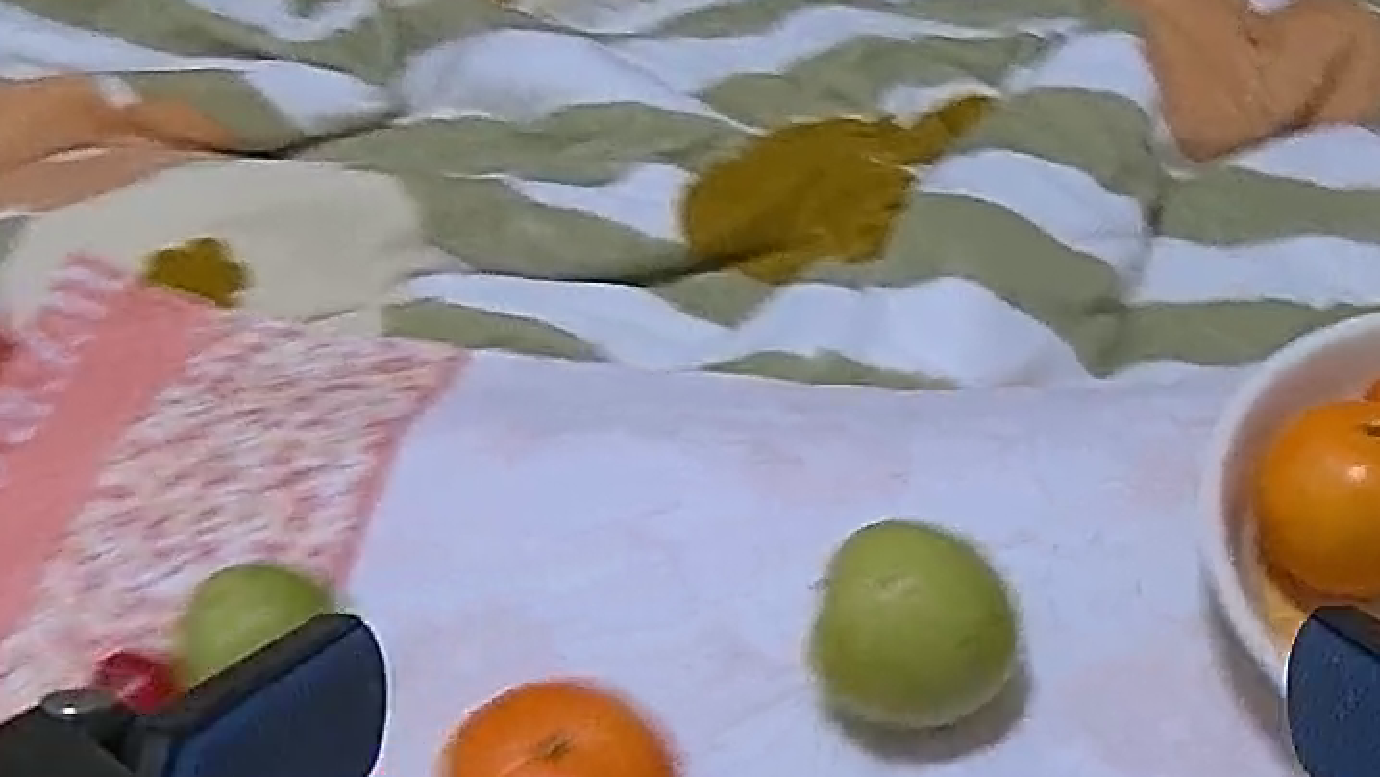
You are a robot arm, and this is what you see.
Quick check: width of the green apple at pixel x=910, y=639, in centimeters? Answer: 5.2 centimeters
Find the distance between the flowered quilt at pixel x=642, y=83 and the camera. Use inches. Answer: 38.7 inches
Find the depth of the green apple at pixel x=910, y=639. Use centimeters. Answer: 35.3 centimeters
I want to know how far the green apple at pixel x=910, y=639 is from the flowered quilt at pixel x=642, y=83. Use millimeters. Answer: 690 millimeters
